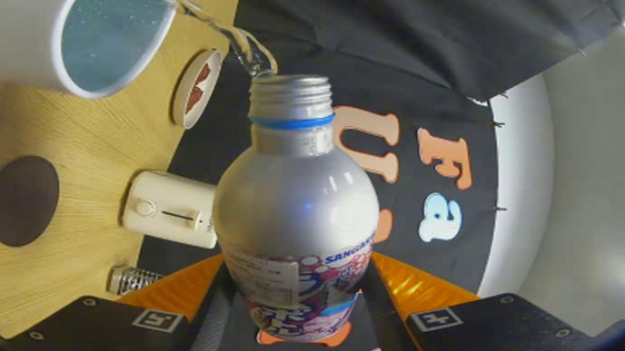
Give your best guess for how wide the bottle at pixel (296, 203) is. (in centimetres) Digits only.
6.0
